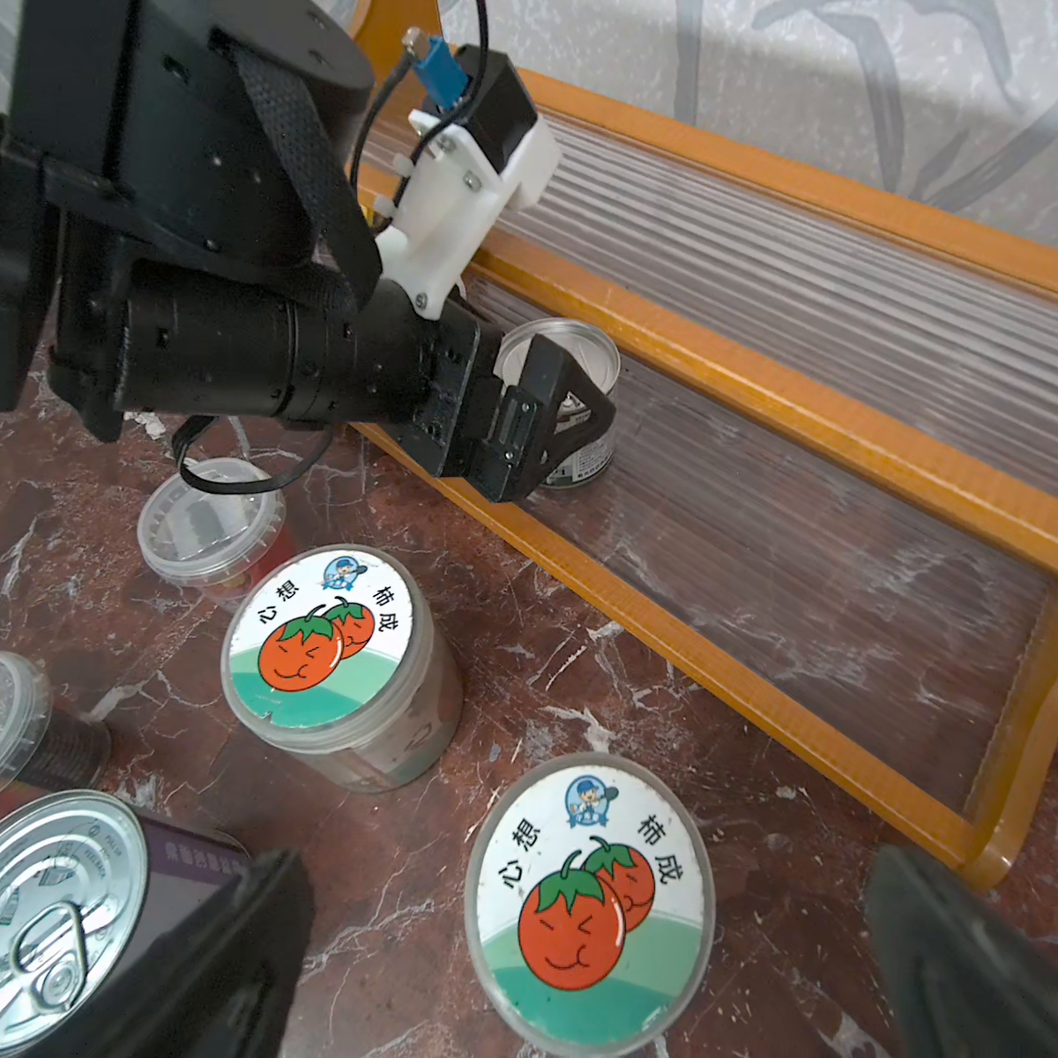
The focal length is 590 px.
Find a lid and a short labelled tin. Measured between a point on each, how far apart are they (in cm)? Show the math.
Lid: at (592, 897), depth ~ 19.7 cm
Short labelled tin: at (80, 875), depth ~ 21.0 cm
Offset in the image plane ~ 18.1 cm
Depth offset = 21.0 - 19.7 = 1.3 cm
Distance = sqrt(offset in the image plane**2 + depth offset**2) = sqrt(18.1**2 + 1.3**2) = 18.1 cm
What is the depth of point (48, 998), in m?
0.191
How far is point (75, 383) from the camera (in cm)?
18.9
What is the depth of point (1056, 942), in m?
0.258
